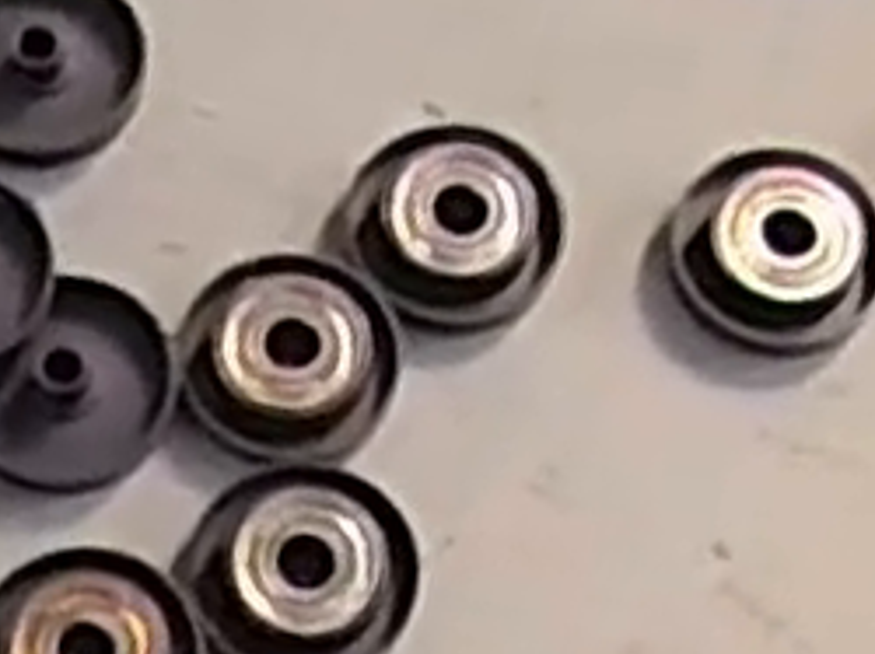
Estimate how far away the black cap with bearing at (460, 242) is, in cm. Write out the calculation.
Endpoints: (325, 231), (564, 231)
Physical size ≈ 3.7 cm
Apparent size = 564 - 325 = 239 px
Focal length ≈ 2310 px
Depth = focal length * physical size / apparent size = 2310 * 3.7 / 239 = 35.8 cm
